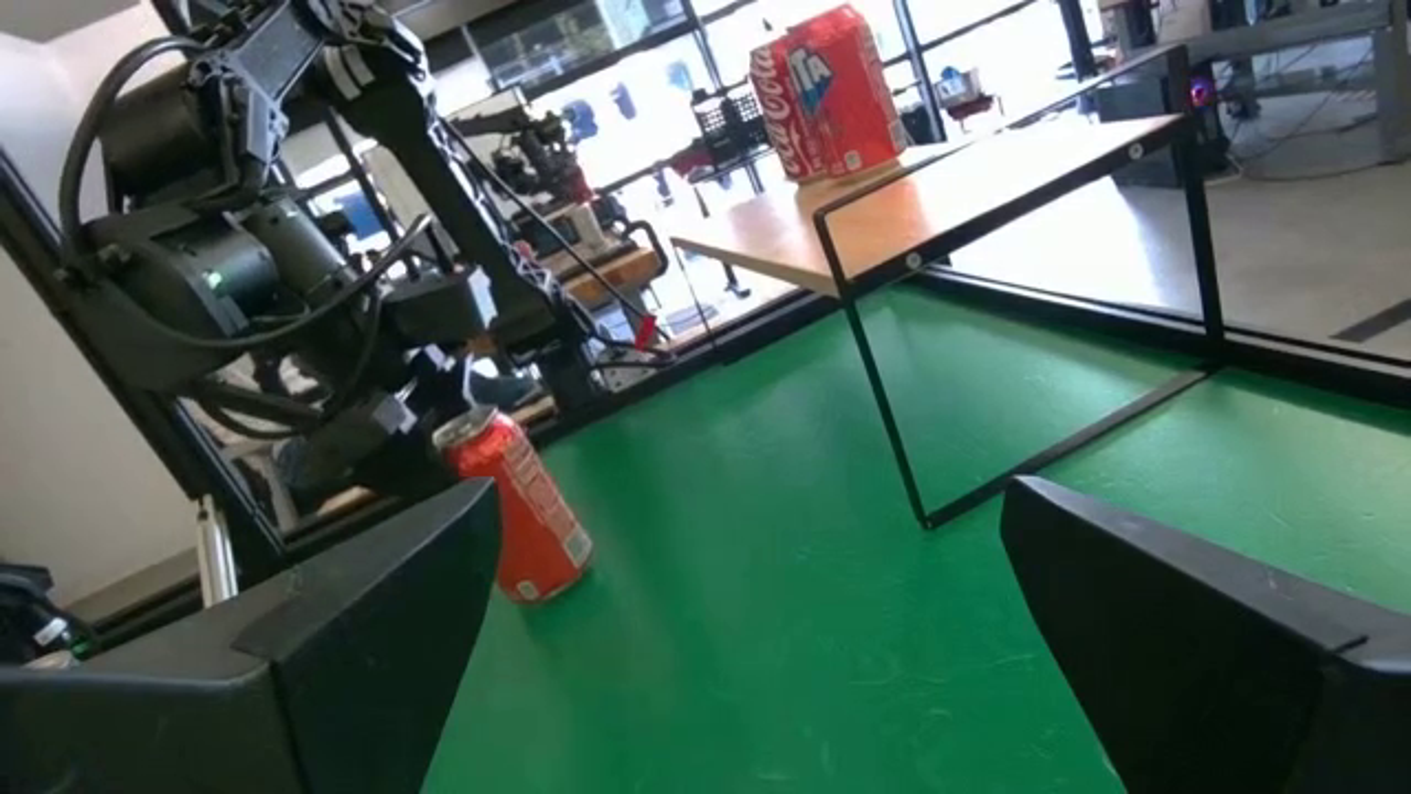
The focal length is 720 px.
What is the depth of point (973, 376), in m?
0.534
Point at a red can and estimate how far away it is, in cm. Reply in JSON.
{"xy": [481, 442], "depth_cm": 43.5}
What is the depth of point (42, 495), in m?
2.291
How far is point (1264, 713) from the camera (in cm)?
6.4
